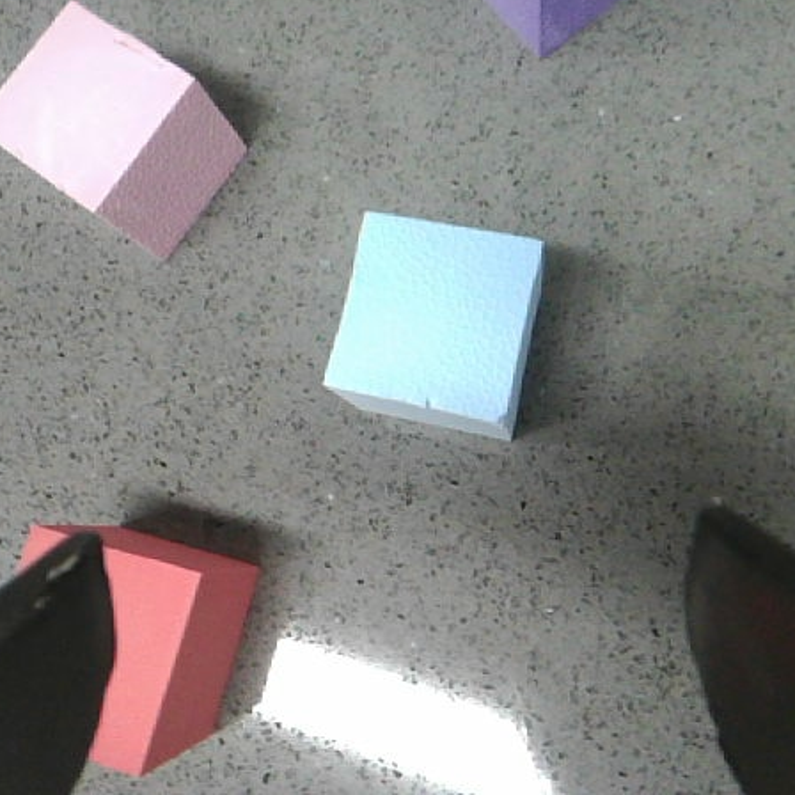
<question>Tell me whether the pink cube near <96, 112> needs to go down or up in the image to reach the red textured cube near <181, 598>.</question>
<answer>Down</answer>
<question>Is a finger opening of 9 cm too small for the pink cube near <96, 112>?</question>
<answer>No</answer>
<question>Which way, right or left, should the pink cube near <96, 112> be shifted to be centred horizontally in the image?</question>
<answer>Right</answer>
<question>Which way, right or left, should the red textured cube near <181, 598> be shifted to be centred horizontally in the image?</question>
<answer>Right</answer>
